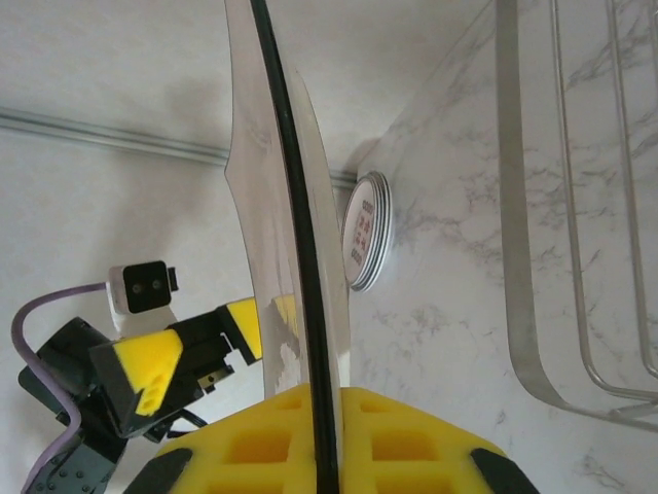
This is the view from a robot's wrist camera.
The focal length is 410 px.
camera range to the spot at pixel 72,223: 76.6 cm
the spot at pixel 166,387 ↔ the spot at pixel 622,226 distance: 31.2 cm
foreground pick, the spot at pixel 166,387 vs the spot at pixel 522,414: The spot at pixel 166,387
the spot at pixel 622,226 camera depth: 25.2 cm
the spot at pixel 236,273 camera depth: 83.4 cm
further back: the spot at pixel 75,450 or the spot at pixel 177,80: The spot at pixel 177,80
